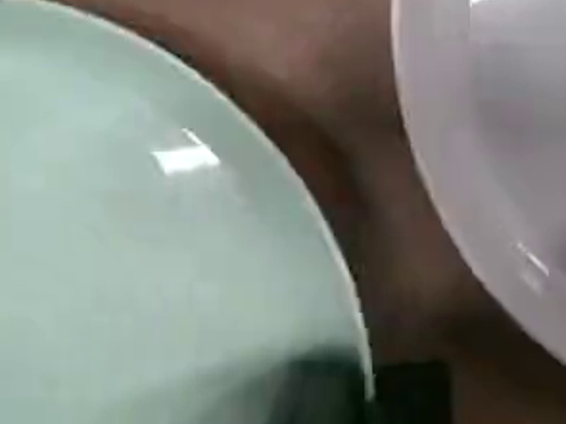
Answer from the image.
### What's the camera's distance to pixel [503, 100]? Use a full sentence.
The distance from the camera to pixel [503, 100] is 6.3 inches.

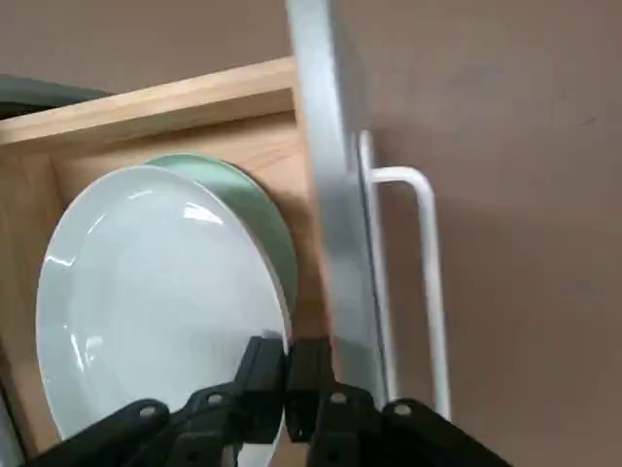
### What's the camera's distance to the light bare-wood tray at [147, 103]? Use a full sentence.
The distance from the camera to the light bare-wood tray at [147, 103] is 8.4 inches.

